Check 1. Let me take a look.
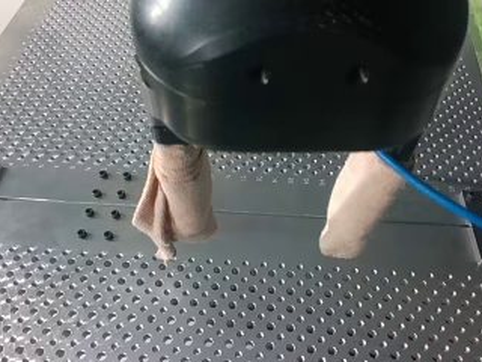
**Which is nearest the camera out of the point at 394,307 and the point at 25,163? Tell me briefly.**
Pretty sure it's the point at 394,307.

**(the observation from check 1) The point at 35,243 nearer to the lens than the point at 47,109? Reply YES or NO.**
YES

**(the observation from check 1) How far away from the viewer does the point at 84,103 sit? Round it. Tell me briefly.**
It's about 68 centimeters away.

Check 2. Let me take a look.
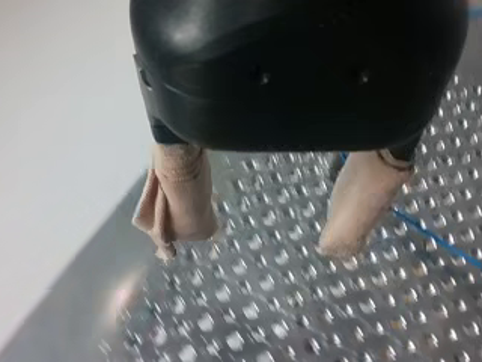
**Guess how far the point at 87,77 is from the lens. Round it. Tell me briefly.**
The depth is 37 centimeters.

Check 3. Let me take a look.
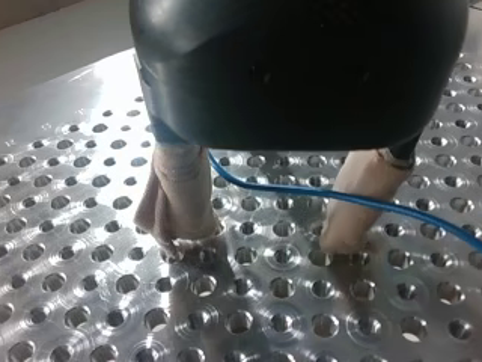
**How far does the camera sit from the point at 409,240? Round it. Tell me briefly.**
About 17 centimeters from the camera.

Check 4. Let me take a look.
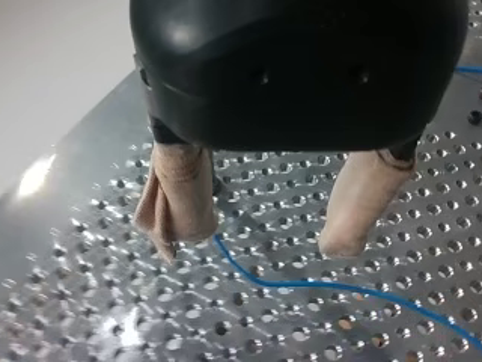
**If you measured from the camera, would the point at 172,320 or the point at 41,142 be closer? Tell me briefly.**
The point at 172,320 is in front.

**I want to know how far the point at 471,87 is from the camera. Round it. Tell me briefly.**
It's roughly 37 centimeters from the lens.

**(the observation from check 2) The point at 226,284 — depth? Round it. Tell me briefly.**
It's 29 centimeters away.

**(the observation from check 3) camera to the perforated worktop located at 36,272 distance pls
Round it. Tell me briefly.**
That's 18 centimeters.

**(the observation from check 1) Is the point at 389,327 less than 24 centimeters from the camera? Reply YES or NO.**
NO

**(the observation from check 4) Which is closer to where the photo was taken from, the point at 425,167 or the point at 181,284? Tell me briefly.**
The point at 181,284.

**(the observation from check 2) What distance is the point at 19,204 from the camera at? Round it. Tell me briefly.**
Roughly 31 centimeters from the viewpoint.

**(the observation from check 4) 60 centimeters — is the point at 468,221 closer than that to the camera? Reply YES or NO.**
YES

